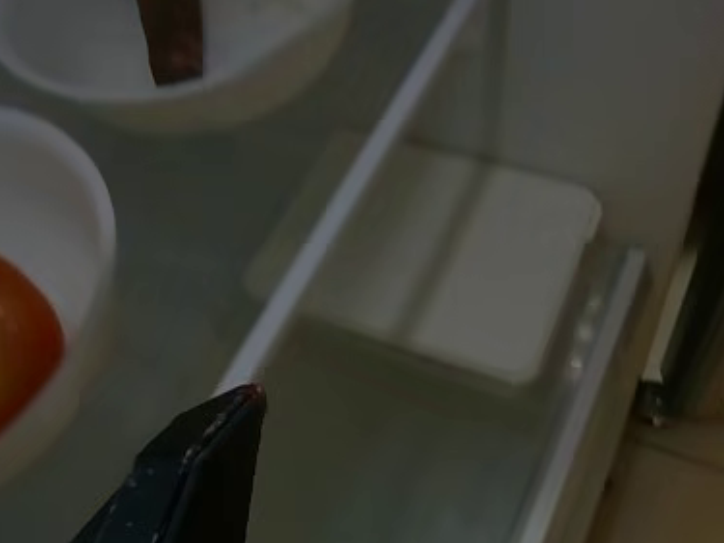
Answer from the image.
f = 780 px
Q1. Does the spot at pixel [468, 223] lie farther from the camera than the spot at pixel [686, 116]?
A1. yes

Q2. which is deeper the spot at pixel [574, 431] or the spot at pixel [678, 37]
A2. the spot at pixel [574, 431]

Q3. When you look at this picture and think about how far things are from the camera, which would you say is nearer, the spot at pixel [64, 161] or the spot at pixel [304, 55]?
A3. the spot at pixel [64, 161]

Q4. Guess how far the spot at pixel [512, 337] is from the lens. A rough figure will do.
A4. 43 cm

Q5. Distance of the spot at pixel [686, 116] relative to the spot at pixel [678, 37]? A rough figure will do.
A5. 5 cm

